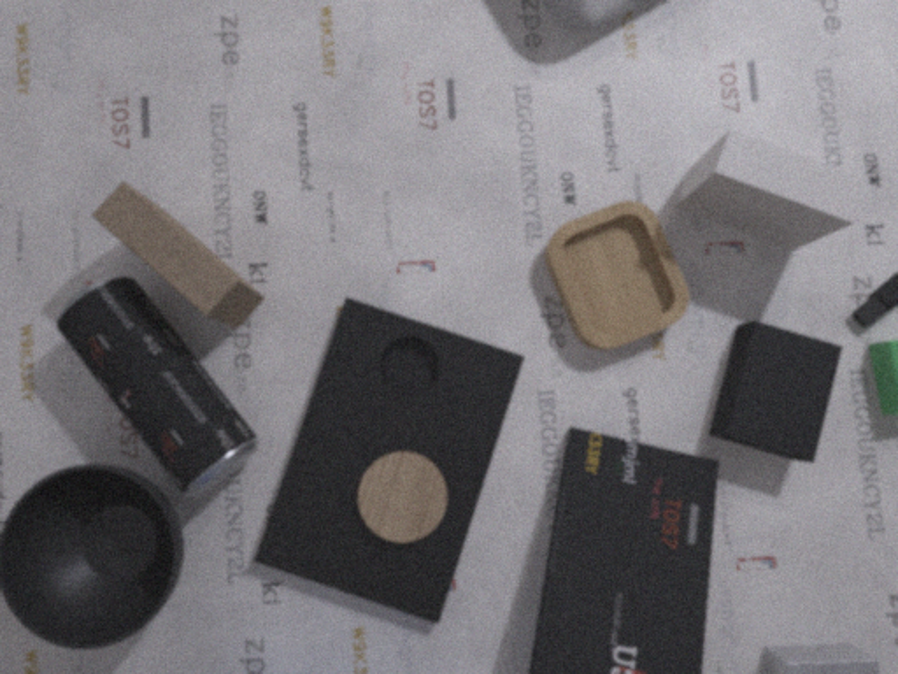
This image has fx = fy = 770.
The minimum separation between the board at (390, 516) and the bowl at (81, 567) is 4.1 cm.
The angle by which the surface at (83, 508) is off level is 39°.
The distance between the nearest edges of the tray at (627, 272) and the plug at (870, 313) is 11.0 cm.
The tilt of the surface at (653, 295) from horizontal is 0°.
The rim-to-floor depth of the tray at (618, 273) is 1.2 cm.
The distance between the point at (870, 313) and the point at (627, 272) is 15.7 cm.
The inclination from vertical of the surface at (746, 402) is 89°.
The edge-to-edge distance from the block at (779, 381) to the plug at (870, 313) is 3.0 cm.
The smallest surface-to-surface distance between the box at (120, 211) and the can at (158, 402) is 1.6 cm.
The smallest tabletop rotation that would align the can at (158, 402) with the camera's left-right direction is 51°.
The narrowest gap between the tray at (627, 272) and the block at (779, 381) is 3.9 cm.
